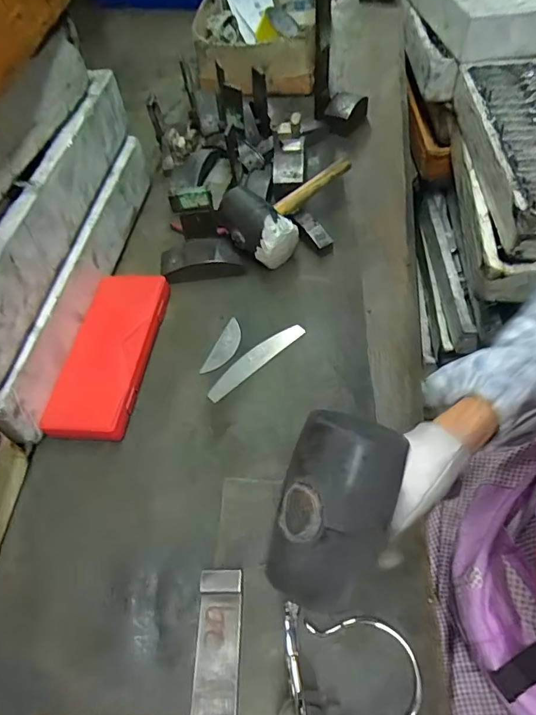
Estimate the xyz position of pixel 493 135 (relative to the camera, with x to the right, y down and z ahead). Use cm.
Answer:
(42.4, -41.4, 86.9)

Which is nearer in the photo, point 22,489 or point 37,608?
point 37,608

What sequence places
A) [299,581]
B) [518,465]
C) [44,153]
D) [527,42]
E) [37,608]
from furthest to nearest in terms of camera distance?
1. [527,42]
2. [44,153]
3. [518,465]
4. [37,608]
5. [299,581]

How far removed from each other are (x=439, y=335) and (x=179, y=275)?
760 mm

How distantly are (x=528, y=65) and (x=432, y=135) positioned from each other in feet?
0.831

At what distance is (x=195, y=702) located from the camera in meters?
0.368

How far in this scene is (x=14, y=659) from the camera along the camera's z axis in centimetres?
41.2

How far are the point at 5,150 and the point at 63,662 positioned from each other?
52.9 centimetres

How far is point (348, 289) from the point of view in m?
0.660

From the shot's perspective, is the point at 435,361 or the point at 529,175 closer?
the point at 529,175

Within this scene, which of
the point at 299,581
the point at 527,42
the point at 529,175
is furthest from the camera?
the point at 527,42

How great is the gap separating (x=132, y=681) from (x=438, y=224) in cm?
130.1

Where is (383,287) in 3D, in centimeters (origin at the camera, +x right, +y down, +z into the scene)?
(17.0, -10.1, 66.7)

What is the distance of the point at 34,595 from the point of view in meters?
0.443

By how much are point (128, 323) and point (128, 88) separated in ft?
2.627

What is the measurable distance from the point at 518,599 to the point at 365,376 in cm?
29.3

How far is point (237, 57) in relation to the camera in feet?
3.053

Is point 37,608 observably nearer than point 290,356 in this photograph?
Yes

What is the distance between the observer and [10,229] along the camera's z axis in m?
0.508

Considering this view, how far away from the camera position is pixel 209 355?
2.016ft

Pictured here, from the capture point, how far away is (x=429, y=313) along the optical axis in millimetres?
1270

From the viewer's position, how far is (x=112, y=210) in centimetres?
70.2

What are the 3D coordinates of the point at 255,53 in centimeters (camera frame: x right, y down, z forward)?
(-2.3, -59.2, 93.6)
